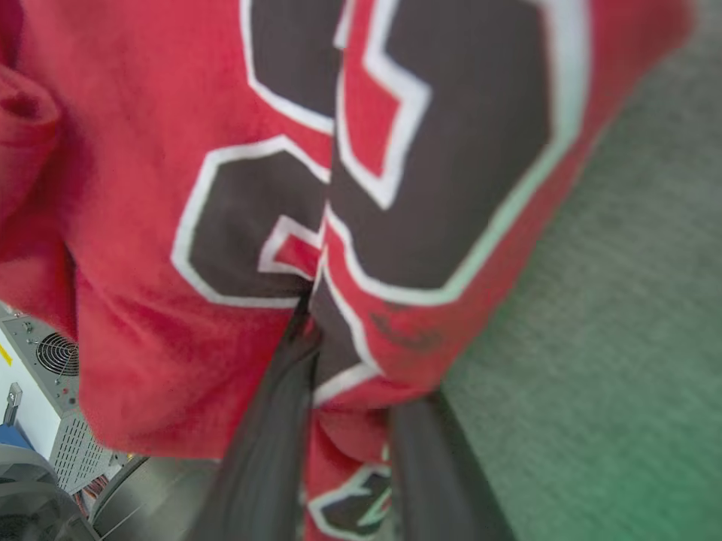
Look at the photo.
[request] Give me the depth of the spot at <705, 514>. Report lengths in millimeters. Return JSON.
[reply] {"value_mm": 63}
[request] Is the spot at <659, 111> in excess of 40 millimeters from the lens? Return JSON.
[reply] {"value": true}
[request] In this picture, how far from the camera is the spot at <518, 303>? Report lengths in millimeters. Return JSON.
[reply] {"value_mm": 72}
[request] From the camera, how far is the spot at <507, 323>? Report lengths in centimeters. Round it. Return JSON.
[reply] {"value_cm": 7}
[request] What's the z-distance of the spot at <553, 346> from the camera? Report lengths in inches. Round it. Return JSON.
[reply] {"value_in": 3}
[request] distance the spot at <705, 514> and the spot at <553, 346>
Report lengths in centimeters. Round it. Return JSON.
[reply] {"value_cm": 4}
